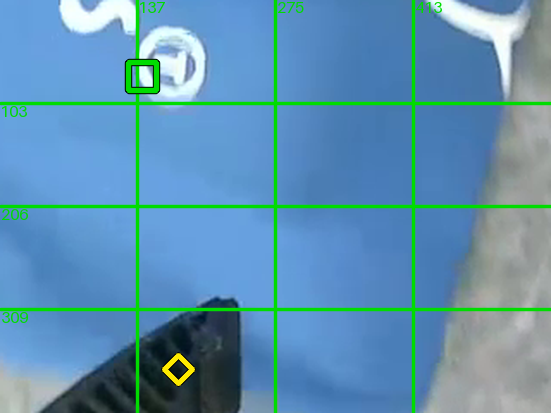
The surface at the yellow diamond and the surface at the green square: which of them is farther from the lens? the surface at the green square
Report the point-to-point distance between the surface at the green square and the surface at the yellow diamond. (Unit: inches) 3.0 inches
